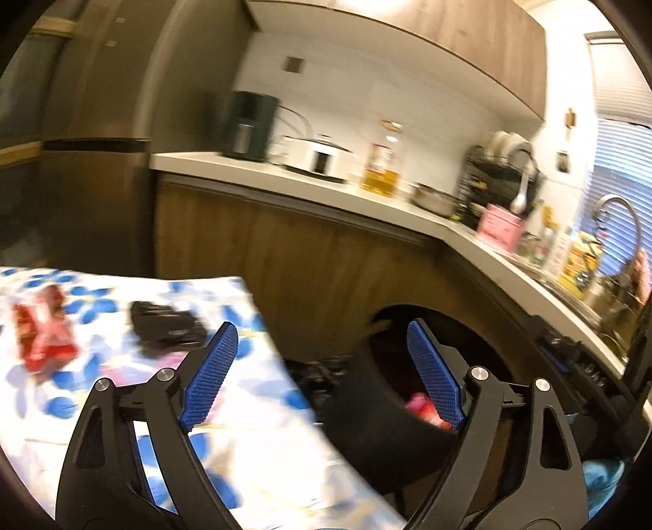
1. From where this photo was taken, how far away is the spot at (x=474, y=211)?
107.9 centimetres
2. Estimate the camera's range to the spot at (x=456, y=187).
123.8 centimetres
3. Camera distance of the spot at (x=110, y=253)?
60.9 centimetres
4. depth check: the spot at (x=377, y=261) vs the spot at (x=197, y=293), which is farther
the spot at (x=377, y=261)
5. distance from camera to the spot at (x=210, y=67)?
68.6 centimetres
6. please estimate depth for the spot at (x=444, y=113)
107.2 centimetres
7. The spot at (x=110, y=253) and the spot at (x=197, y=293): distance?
57.3 centimetres
